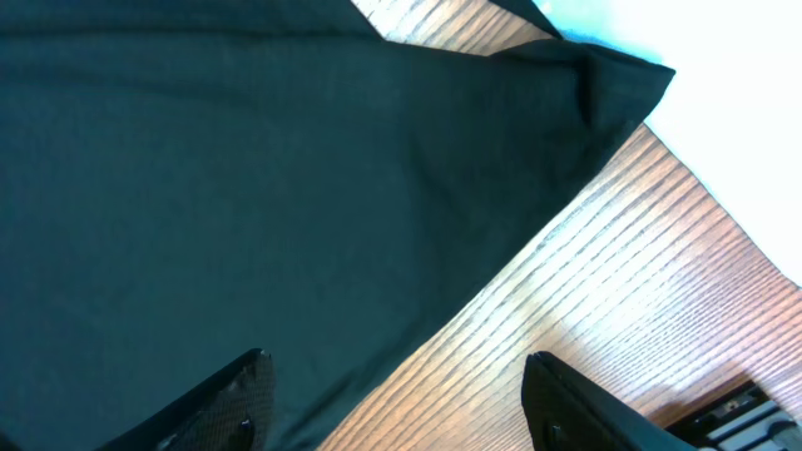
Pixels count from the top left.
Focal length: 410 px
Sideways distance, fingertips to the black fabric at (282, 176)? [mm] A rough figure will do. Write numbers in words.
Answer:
Seventy-eight millimetres to the left.
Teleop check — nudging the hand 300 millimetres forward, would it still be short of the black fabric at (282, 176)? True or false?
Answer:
False.
